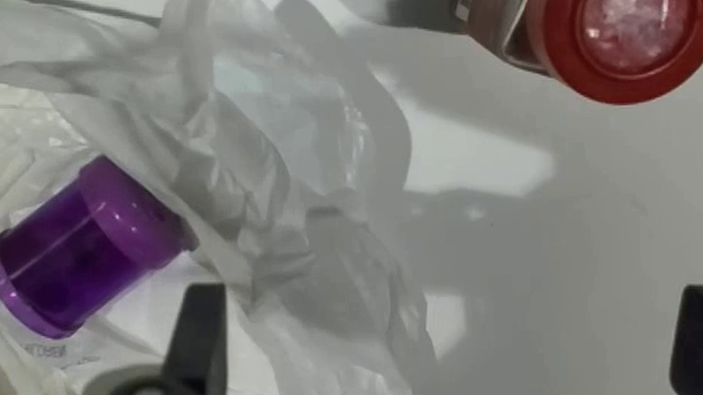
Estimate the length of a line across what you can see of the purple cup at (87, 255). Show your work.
Physical size ≈ 4.2 cm
Edge pixels: (44, 202), (119, 296)
Size in the image = √((119 − 44)² + (296 − 202)²) = 120 px
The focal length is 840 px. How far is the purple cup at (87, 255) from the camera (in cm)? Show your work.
Distance from the camera = focal length × physical size ÷ size in the image = 840 × 4.2 ÷ 120 = 29.4 cm
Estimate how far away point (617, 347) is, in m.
0.358
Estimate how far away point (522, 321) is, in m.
0.353
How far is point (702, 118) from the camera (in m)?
0.321
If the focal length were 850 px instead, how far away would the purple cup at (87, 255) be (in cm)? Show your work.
Distance from the camera = focal length × physical size ÷ size in the image = 850 × 4.2 ÷ 120 = 29.8 cm
